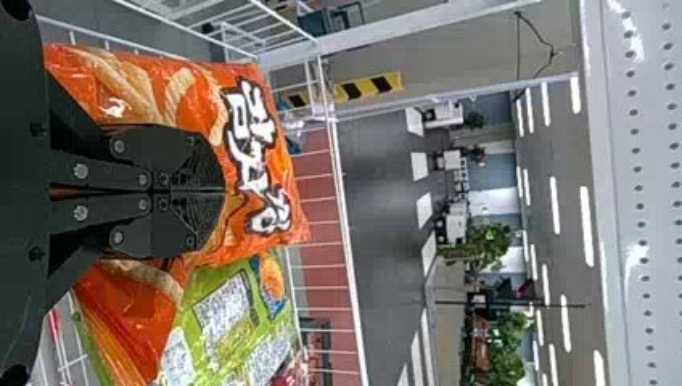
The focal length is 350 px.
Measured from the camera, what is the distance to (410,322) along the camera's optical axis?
5655 mm

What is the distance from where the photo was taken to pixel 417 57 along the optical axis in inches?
76.70

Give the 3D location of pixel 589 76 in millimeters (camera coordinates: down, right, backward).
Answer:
(-99, 214, -297)

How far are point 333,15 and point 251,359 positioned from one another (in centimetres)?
167.4

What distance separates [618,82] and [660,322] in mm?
212

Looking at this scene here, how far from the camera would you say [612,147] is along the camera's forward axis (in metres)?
0.30

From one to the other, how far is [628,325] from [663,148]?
0.520ft

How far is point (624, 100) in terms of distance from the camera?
292mm

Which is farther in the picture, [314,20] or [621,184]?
[314,20]

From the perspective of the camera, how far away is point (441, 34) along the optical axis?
1.89 metres

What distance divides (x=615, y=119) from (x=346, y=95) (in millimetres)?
1986

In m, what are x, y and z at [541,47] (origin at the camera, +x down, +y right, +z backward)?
(-0.723, 1.002, -1.730)

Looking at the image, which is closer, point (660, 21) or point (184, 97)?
point (184, 97)

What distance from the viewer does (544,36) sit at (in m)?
1.71

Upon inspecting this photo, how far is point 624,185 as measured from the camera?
0.981ft

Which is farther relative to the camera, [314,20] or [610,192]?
[314,20]

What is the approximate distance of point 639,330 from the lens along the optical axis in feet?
1.01
